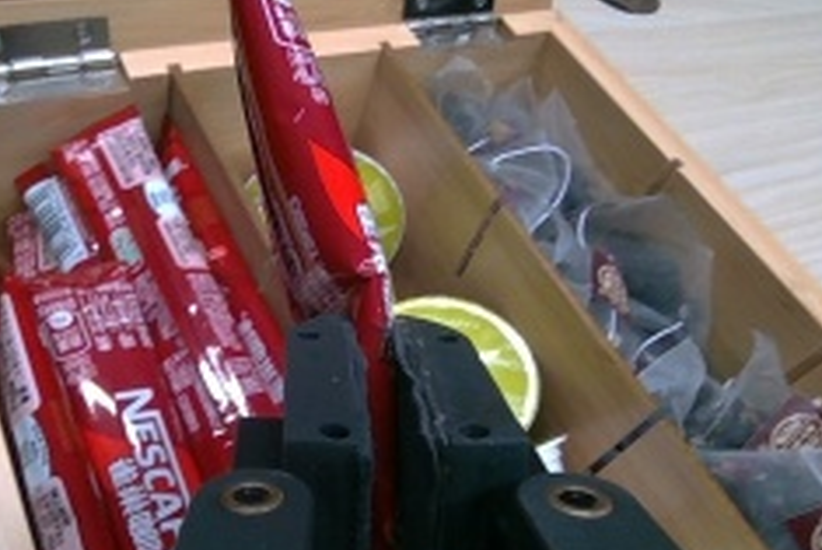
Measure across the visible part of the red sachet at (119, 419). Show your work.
Physical span ≈ 1.9 cm
Endpoints: (83, 432), (169, 403)
Apparent span = √((169 - 83)² + (432 - 403)²) = 91 px
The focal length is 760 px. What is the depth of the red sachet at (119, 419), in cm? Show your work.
Depth = focal length · physical span / apparent span = 760 · 1.9 / 91 = 15.9 cm
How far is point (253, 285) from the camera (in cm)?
18.8
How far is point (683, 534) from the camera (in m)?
0.177
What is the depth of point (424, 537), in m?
0.082
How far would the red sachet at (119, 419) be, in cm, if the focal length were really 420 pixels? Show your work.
Depth = focal length · physical span / apparent span = 420 · 1.9 / 91 = 8.8 cm
